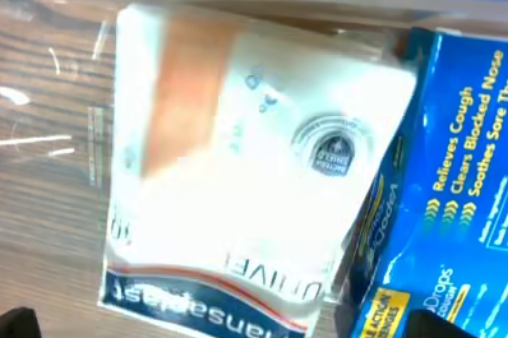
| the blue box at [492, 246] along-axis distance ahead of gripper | 3.0 centimetres |
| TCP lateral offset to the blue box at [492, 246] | Right by 8.1 centimetres |
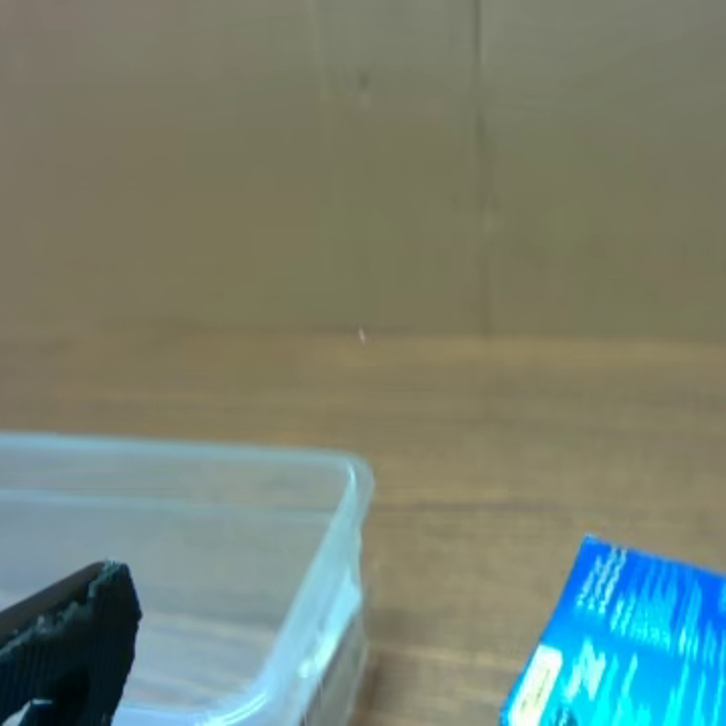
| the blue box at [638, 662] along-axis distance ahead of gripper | 11.8 centimetres |
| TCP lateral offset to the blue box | Right by 8.0 centimetres |
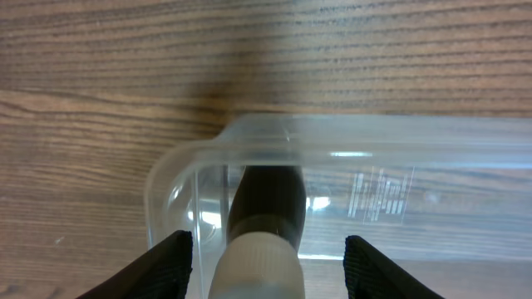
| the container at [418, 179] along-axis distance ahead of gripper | 9.1 centimetres |
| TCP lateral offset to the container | Right by 10.8 centimetres |
